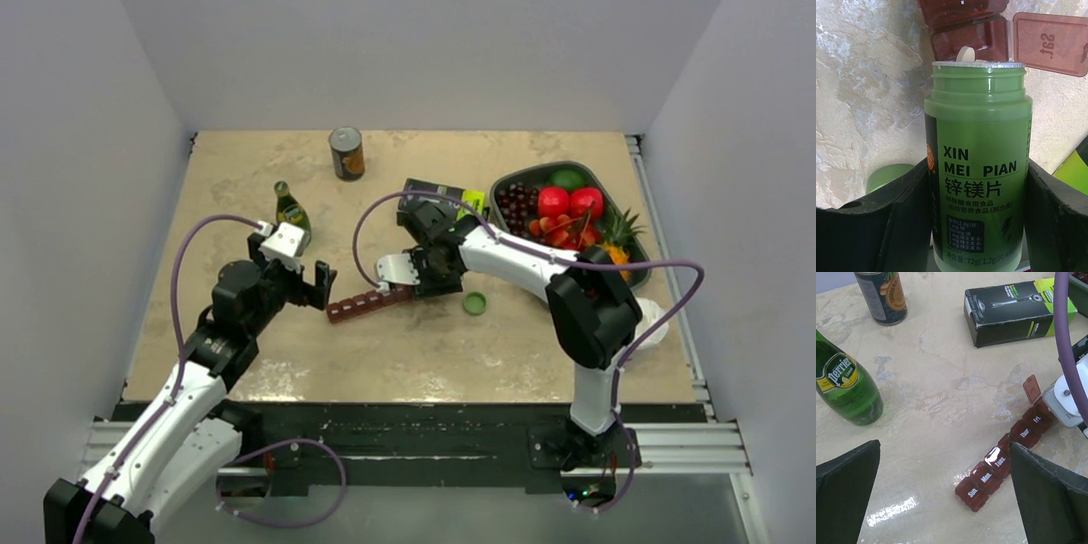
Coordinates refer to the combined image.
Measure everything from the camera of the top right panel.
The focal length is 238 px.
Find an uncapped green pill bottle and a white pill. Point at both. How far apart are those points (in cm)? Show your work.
Uncapped green pill bottle: at (979, 133), depth ~ 8.7 cm
White pill: at (967, 53), depth ~ 10.6 cm
Difference in the image plane ~ 3.6 cm
Depth difference = 10.6 - 8.7 = 1.9 cm
Total distance = sqrt(difference in the image plane**2 + depth difference**2) = sqrt(3.6**2 + 1.9**2) = 4.1 cm
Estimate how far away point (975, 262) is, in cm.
10.3
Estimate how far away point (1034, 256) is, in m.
0.10
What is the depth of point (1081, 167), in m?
0.23
